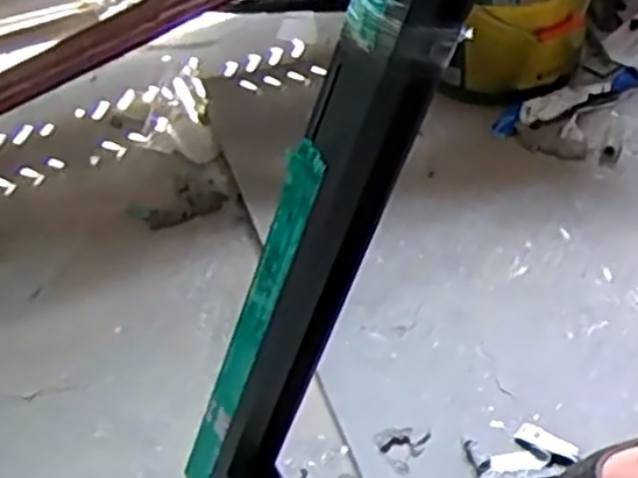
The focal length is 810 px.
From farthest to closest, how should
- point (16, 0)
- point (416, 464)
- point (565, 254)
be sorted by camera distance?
point (16, 0), point (565, 254), point (416, 464)

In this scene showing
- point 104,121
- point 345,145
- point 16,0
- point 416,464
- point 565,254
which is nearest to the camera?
point 345,145

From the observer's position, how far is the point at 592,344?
0.939 meters

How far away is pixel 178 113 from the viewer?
137.6 centimetres

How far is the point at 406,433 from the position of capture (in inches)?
34.62

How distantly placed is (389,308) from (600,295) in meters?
0.266

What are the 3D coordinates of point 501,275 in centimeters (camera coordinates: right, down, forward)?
(24.0, 4.7, 105.0)

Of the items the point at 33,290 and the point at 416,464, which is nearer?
the point at 416,464

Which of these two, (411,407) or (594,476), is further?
(411,407)

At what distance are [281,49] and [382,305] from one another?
670mm

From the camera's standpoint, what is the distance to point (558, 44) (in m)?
1.299

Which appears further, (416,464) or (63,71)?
(63,71)

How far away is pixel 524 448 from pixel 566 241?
339 millimetres

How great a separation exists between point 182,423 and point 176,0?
22.64 inches

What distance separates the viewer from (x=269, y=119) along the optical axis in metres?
1.347

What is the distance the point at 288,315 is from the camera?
727mm

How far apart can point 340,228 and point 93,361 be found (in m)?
0.498

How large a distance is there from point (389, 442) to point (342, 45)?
0.448m

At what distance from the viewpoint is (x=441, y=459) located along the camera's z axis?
85.0 cm

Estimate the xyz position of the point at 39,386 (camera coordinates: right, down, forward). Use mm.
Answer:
(-337, 181, 1011)

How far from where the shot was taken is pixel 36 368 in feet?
3.393

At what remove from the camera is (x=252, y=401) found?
762 millimetres

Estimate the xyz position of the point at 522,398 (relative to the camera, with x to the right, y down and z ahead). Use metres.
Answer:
(0.230, 0.181, 0.894)
